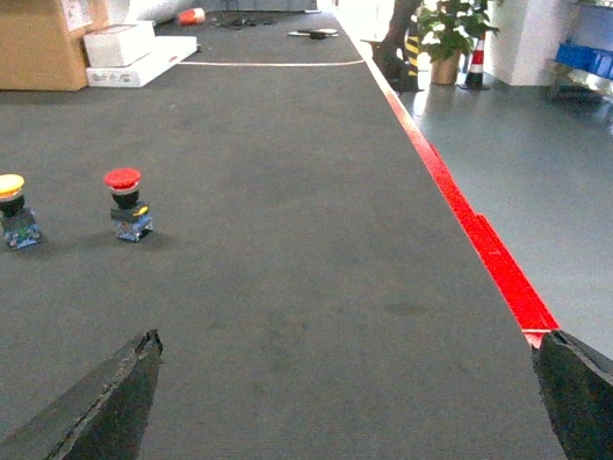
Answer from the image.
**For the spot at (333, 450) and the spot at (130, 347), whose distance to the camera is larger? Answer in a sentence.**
Out of the spot at (333, 450) and the spot at (130, 347), the one further from the camera is the spot at (333, 450).

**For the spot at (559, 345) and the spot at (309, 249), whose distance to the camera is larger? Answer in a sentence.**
Out of the spot at (559, 345) and the spot at (309, 249), the one further from the camera is the spot at (309, 249).

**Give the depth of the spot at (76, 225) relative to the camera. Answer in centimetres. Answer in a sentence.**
Along the camera's viewing axis, the spot at (76, 225) is 56.8 centimeters out.

